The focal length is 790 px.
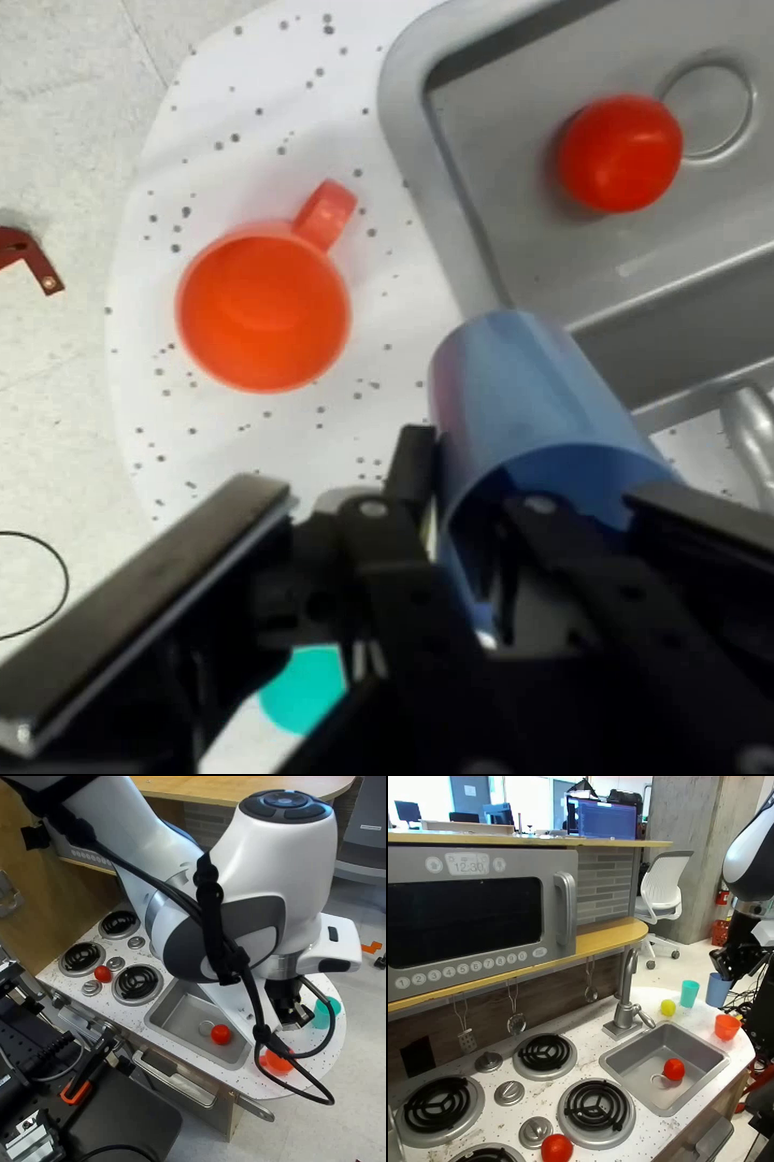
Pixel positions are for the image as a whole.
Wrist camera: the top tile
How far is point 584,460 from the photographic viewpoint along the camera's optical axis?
13.2 centimetres

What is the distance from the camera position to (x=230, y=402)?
31.5 centimetres

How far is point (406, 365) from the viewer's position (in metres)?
0.314

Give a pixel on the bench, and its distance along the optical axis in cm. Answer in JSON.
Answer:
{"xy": [225, 430], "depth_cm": 32.0}

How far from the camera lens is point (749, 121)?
33.5 centimetres

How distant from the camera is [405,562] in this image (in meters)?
0.107

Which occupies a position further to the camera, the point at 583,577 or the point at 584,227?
the point at 584,227

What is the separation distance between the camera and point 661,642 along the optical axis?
92 mm

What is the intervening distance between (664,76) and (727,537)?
261 millimetres

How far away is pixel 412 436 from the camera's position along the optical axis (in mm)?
163

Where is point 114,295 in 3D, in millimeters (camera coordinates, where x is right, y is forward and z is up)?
(-101, 285, 34)

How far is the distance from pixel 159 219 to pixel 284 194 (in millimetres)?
45

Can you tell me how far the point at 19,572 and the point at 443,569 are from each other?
42.06 inches

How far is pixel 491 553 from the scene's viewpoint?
0.451ft

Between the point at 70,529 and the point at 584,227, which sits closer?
the point at 584,227

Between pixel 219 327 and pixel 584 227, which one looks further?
pixel 584 227

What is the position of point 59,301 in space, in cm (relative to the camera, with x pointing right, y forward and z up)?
(-36.1, 84.0, 9.4)

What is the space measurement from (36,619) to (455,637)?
3.694ft
